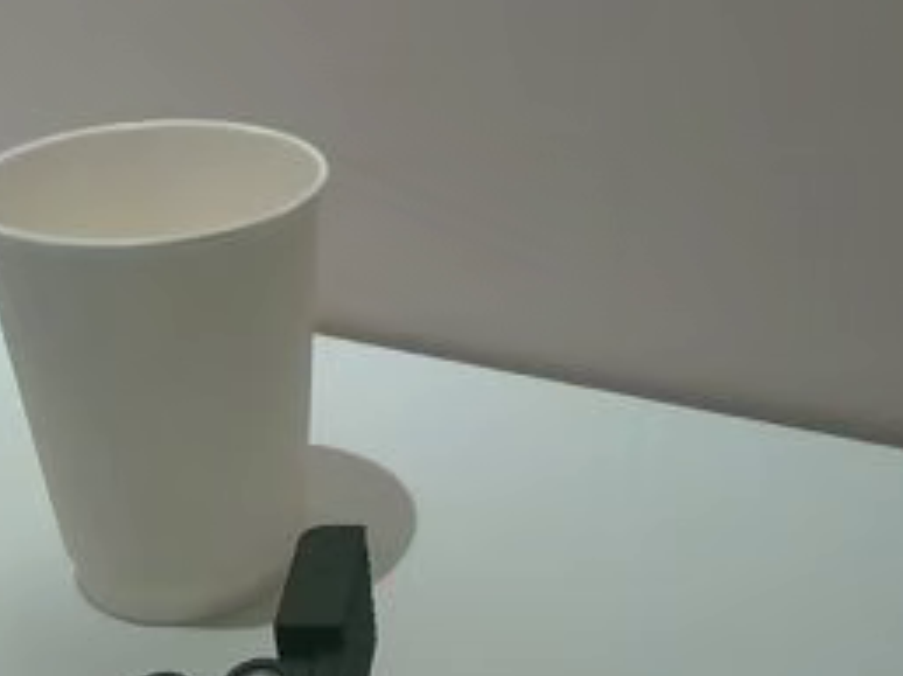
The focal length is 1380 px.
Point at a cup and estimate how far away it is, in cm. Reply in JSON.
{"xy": [148, 250], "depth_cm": 30.3}
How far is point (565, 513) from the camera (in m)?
0.410
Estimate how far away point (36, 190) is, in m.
0.356
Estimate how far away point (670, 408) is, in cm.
47.1
